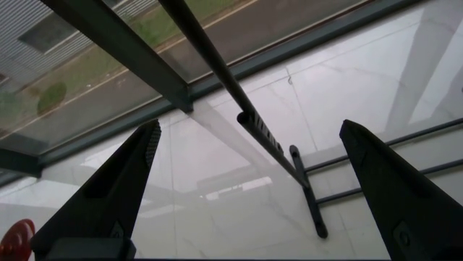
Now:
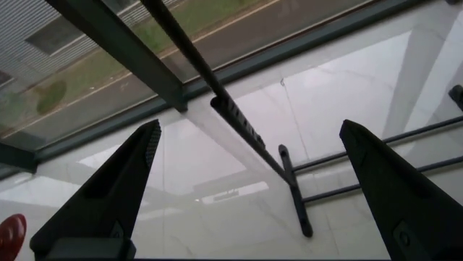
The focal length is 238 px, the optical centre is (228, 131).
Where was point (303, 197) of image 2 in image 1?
[317, 198]
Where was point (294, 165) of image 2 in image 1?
[305, 166]
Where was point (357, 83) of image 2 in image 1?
[367, 81]
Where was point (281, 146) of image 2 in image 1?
[292, 147]
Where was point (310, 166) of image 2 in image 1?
[322, 166]
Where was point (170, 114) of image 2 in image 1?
[175, 116]
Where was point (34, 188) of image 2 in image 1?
[39, 191]
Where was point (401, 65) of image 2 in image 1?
[412, 62]
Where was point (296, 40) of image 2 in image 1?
[304, 36]
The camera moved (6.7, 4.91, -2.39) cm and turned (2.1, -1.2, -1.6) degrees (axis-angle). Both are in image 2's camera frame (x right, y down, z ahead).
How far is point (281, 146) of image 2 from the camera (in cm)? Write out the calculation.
Same point in image 1: (292, 147)
Lens distortion: small
Corrected for the turn = (292, 147) rotated by (-2.1, 1.2, 1.6) degrees = (297, 158)
Shift in x = 297 - 281 = 16 px
Pixels from centre = 297 - 228 = 69 px
Depth = (focal length * move right - pixels from centre * move ahead) / shift = (238 * 6.7 - 69 * (-2.39)) / 16 = (1594.6 - (-164.91)) / 16 = 1759.51 / 16 = 110.0 cm
